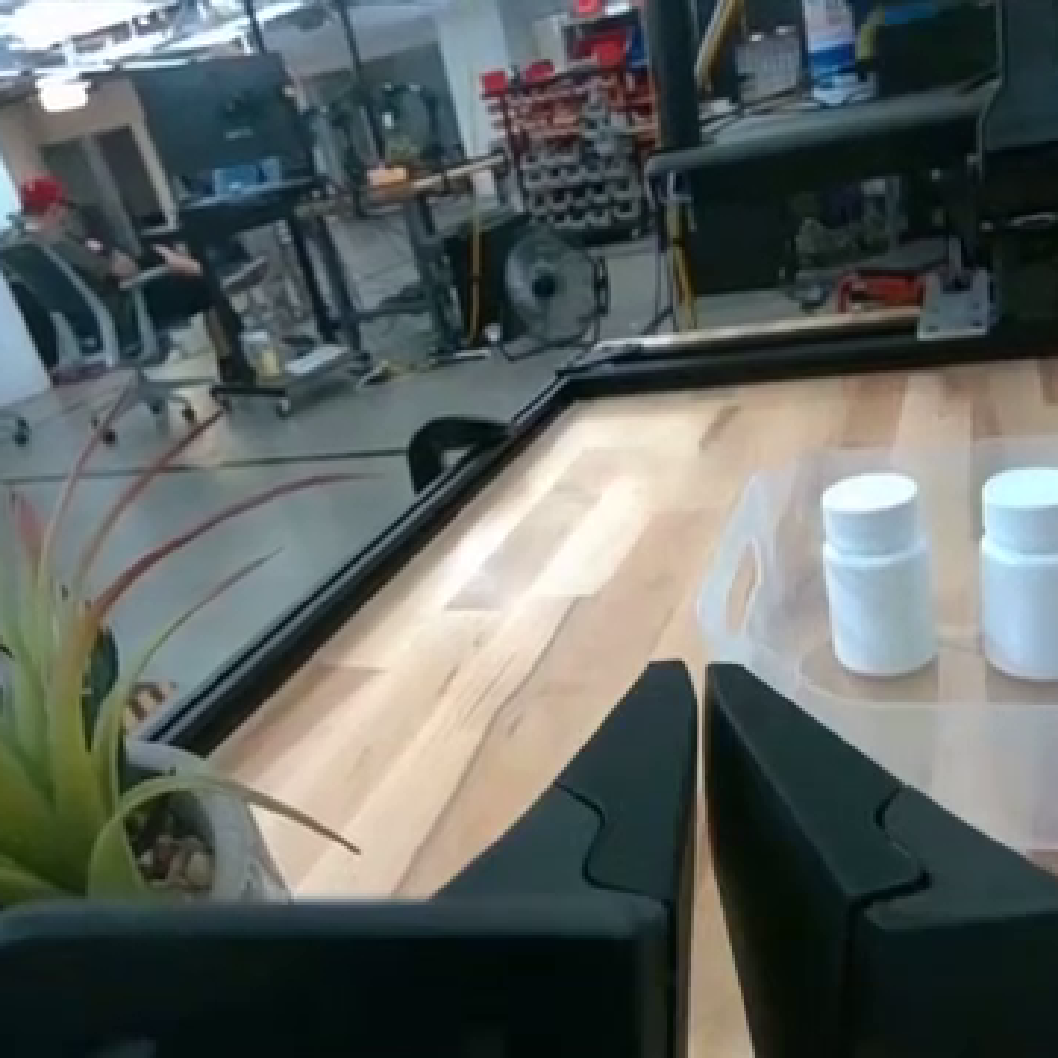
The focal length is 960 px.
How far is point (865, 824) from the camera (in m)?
0.068
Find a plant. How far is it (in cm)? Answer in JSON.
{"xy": [4, 806], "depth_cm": 13.7}
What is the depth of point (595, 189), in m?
3.499
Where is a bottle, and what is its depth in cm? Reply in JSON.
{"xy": [874, 533], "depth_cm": 34.9}
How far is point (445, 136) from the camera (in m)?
3.991
